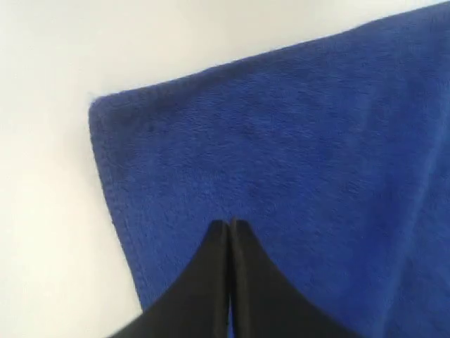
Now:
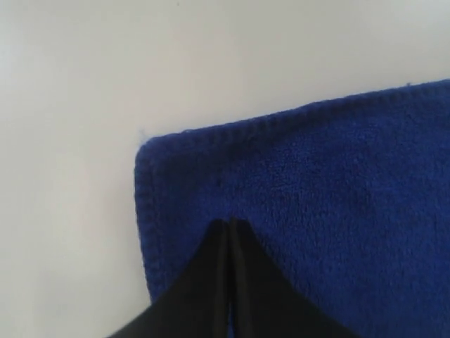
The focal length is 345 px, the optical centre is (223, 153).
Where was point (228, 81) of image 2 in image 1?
out of view
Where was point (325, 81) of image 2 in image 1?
out of view
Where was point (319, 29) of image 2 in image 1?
out of view
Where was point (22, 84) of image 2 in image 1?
out of view
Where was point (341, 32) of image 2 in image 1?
out of view
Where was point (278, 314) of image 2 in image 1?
on the gripper
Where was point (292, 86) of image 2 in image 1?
out of view
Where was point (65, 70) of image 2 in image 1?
out of view
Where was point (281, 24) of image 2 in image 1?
out of view
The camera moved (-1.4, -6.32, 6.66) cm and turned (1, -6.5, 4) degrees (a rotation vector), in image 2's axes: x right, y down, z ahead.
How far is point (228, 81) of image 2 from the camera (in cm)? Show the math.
Same point in image 1: out of view, so can't triangulate
Depth ~ 13.7 cm
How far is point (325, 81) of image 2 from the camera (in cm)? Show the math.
Same point in image 1: out of view, so can't triangulate
Depth ~ 13.9 cm
